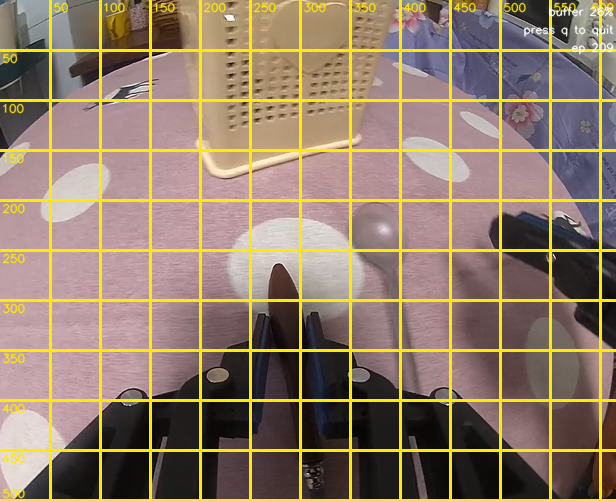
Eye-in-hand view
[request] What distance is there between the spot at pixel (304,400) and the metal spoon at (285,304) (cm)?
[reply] 4.3 centimetres
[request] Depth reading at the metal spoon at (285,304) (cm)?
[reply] 12.5 centimetres
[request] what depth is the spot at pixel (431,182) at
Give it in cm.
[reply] 21.4 centimetres
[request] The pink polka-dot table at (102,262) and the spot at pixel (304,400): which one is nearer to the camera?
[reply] The spot at pixel (304,400)
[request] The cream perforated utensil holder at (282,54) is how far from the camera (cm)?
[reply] 13.4 centimetres
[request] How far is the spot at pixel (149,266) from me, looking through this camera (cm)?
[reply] 14.0 centimetres
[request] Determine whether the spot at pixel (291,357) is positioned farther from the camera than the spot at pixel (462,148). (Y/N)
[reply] N
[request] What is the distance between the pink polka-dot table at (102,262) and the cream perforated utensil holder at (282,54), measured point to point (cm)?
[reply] 16.1 centimetres
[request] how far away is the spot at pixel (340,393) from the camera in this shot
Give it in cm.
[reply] 7.5 centimetres
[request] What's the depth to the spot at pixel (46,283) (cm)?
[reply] 11.9 centimetres
